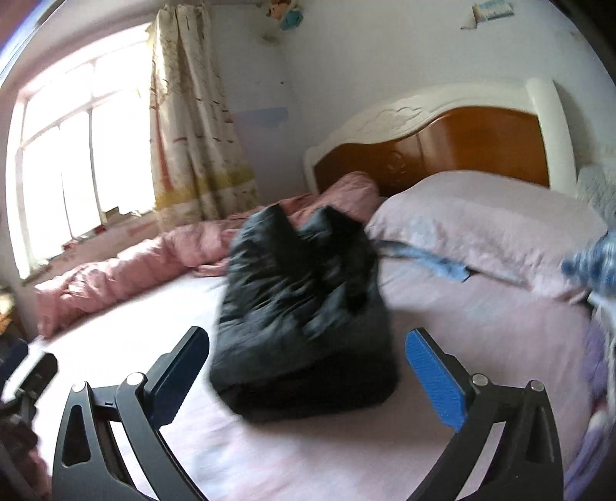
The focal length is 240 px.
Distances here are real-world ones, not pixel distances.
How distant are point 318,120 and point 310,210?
0.869m

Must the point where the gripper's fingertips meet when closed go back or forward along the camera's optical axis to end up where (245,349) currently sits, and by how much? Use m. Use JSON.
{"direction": "forward", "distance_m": 0.062}

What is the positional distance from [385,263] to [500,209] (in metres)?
0.308

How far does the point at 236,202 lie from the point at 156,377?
4.205 feet

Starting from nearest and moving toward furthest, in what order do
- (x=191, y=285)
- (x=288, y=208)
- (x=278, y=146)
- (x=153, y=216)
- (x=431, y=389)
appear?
(x=431, y=389), (x=191, y=285), (x=288, y=208), (x=153, y=216), (x=278, y=146)

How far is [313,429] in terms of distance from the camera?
0.661ft

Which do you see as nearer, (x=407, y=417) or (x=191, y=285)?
(x=407, y=417)

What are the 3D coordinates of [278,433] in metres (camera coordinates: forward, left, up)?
(0.203, 0.030, -0.185)

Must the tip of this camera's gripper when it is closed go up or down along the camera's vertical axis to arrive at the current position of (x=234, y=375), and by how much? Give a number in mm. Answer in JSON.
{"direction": "down", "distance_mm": 68}

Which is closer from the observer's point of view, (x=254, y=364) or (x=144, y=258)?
(x=254, y=364)

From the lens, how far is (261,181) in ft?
4.711

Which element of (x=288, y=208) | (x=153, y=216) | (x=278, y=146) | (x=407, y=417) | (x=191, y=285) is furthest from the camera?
(x=278, y=146)

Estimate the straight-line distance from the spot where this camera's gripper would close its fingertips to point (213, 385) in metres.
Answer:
0.148

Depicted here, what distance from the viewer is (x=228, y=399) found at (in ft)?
0.668

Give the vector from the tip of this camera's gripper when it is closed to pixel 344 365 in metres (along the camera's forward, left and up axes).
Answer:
(0.068, -0.032, -0.058)

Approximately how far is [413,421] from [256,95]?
1753 mm

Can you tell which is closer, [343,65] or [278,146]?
[343,65]

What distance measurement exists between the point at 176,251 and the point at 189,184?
372 mm

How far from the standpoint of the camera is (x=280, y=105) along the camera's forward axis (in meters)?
1.387

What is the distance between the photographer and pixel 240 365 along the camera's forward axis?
0.189m

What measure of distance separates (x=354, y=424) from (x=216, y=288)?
2.054 feet

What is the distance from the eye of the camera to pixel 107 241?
39.63 inches

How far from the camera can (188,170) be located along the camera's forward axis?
106.4cm

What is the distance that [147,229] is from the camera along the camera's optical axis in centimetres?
112.8

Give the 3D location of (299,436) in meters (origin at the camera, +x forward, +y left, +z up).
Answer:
(0.196, 0.008, -0.182)

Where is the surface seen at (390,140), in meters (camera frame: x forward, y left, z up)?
(0.916, -0.371, 0.533)

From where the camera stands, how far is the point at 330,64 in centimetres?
102.5
